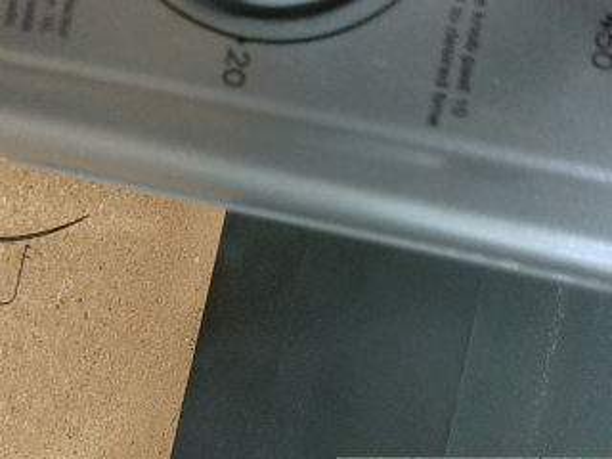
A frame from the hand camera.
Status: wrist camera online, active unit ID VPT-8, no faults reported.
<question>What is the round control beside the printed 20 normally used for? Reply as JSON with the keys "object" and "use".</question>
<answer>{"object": "timer knob", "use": "setting the cooking time"}</answer>
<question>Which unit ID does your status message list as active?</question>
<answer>VPT-8</answer>
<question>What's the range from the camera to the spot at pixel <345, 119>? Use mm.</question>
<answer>67 millimeters</answer>
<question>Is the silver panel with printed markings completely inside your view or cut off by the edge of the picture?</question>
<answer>The silver panel is cut off by the edge of the picture.</answer>
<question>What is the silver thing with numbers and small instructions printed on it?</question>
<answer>A toaster oven's control panel</answer>
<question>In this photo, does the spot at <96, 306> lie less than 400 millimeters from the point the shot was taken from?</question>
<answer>Yes</answer>
